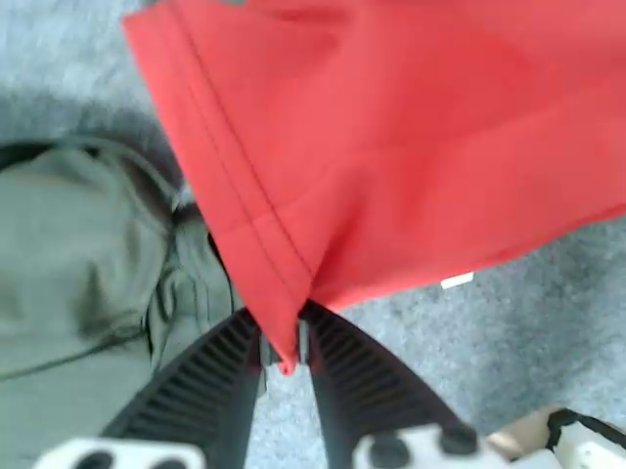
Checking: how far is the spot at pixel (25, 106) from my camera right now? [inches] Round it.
It's roughly 7in from the lens.
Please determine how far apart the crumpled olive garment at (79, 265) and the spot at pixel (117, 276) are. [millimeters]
~18mm
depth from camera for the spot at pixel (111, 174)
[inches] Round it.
About 7in.
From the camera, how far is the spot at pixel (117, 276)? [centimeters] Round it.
It's about 19cm away.
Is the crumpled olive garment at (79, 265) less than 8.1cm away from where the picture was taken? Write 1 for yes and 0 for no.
0
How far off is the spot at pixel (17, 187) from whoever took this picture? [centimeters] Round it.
Looks like 16cm.
